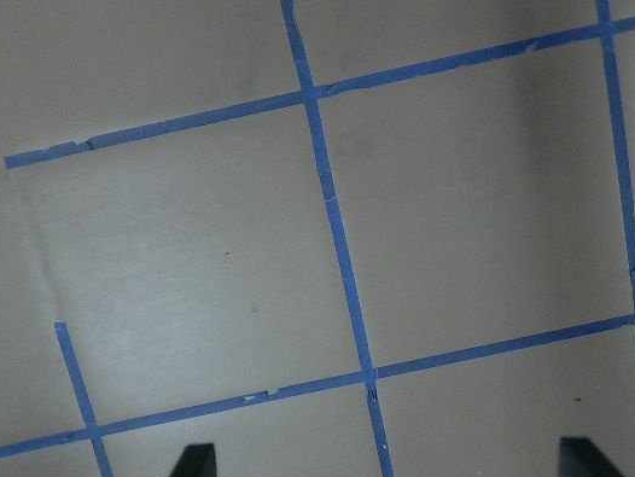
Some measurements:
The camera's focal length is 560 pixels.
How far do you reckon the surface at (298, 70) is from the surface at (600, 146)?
approx. 9.9 in
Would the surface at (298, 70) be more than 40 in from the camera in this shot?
no
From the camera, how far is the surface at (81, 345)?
approx. 19.1 in
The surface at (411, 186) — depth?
approx. 17.9 in
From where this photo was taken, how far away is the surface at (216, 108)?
approx. 17.7 in
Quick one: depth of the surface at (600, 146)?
approx. 17.4 in
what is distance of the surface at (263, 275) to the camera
approx. 18.5 in
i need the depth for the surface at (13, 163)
approx. 18.2 in
